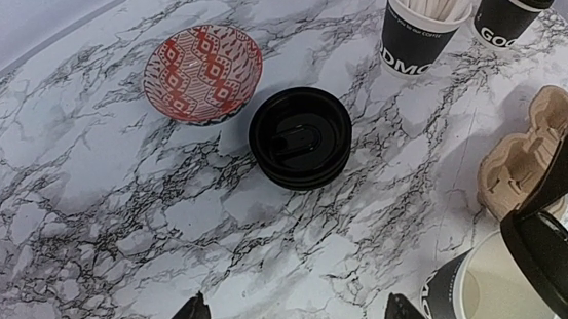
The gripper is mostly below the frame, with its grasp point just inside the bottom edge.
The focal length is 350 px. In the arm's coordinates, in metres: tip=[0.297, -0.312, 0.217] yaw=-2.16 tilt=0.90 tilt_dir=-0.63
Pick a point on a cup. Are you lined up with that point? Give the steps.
Cup: pixel (480, 298)
Where the gripper would land if it went straight down: (288, 304)
Offset right in the picture ≈ 0.120 m
Offset up in the picture ≈ -0.007 m
Picture right, in the arm's axes = (cos(yaw), sin(yaw)) = (cos(-2.16), sin(-2.16)) = (-0.556, -0.831)
Picture up, in the arm's axes = (-sin(yaw), cos(yaw)) = (0.831, -0.556)
Move = offset right · picture right + offset up · picture up = 0.120 · (-0.556, -0.831) + (-0.007) · (0.831, -0.556) = (-0.073, -0.096) m
New position = tip + move = (0.297, -0.312) + (-0.073, -0.096) = (0.224, -0.408) m
Length of the move = √((-0.073)² + (-0.096)²) = 0.121 m
Lined up (within 0.02 m)? 0.121 ≥ 0.02, so no
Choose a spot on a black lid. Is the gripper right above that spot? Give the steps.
Black lid: pixel (300, 131)
Where the gripper would land if it went straight down: (288, 304)
Offset right in the picture ≈ 0.011 m
Offset up in the picture ≈ 0.151 m
Picture right, in the arm's axes = (cos(yaw), sin(yaw)) = (cos(-2.16), sin(-2.16)) = (-0.556, -0.831)
Picture up, in the arm's axes = (-sin(yaw), cos(yaw)) = (0.831, -0.556)
Move = offset right · picture right + offset up · picture up = 0.011 · (-0.556, -0.831) + 0.151 · (0.831, -0.556) = (0.119, -0.093) m
New position = tip + move = (0.297, -0.312) + (0.119, -0.093) = (0.416, -0.405) m
Length of the move = √(0.119² + (-0.093)²) = 0.151 m
Lined up (within 0.02 m)? 0.151 ≥ 0.02, so no
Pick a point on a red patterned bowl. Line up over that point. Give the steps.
Red patterned bowl: pixel (201, 75)
Where the gripper would land if it went straight down: (288, 304)
Offset right in the picture ≈ -0.095 m
Offset up in the picture ≈ 0.232 m
Picture right, in the arm's axes = (cos(yaw), sin(yaw)) = (cos(-2.16), sin(-2.16)) = (-0.556, -0.831)
Picture up, in the arm's axes = (-sin(yaw), cos(yaw)) = (0.831, -0.556)
Move = offset right · picture right + offset up · picture up = -0.095 · (-0.556, -0.831) + 0.232 · (0.831, -0.556) = (0.246, -0.050) m
New position = tip + move = (0.297, -0.312) + (0.246, -0.050) = (0.543, -0.362) m
Length of the move = √(0.246² + (-0.050)²) = 0.251 m
Already lined up (within 0.02 m)? 0.251 ≥ 0.02, so no
